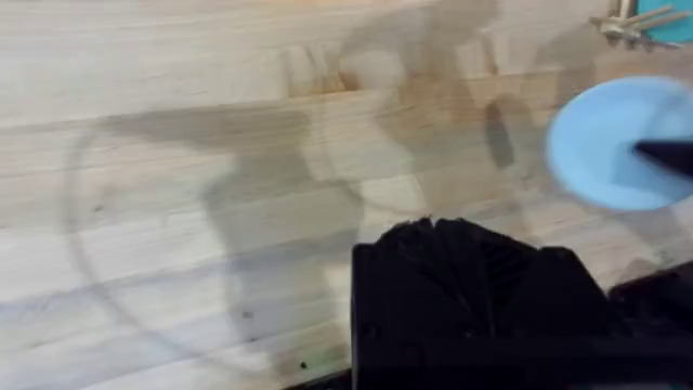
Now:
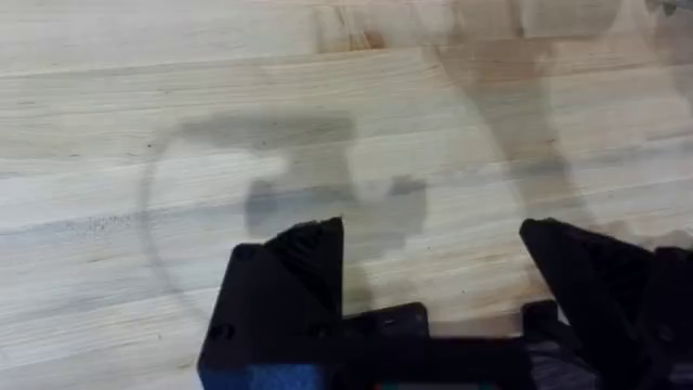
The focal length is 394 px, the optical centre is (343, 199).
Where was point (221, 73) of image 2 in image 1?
[179, 123]
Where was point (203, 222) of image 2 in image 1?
[164, 291]
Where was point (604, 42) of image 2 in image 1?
[573, 78]
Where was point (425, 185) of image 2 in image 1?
hidden
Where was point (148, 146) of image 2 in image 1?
[94, 210]
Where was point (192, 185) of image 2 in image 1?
[150, 251]
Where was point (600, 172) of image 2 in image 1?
[572, 205]
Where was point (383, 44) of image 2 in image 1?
[358, 86]
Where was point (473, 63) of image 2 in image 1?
[450, 102]
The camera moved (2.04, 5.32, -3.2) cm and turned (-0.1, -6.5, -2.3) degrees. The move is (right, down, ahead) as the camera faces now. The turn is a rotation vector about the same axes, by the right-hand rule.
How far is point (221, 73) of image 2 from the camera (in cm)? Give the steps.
Same point in image 1: (179, 123)
Lens distortion: small
With the camera's turn undone = (179, 123) rotated by (0.1, 6.5, 2.3) degrees = (232, 120)
Parallax in y = 120 - 73 = 47 px
Pixels from centre = 120 - 199 = -79 px
Depth = (focal length * move down - pixels from centre * move ahead) / parallax = (394 * 5.32 - (-79) * (-3.2)) / 47 = (2096.08 - 252.8) / 47 = 1843.28 / 47 = 39.2 cm
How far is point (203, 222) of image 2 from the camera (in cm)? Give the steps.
Same point in image 1: (164, 291)
Lens distortion: small
With the camera's turn undone = (164, 291) rotated by (0.1, 6.5, 2.3) degrees = (212, 280)
Parallax in y = 280 - 222 = 58 px
Pixels from centre = 280 - 199 = 81 px
Depth = (focal length * move down - pixels from centre * move ahead) / parallax = (394 * 5.32 - 81 * (-3.2)) / 58 = (2096.08 - (-259.2)) / 58 = 2355.28 / 58 = 40.6 cm
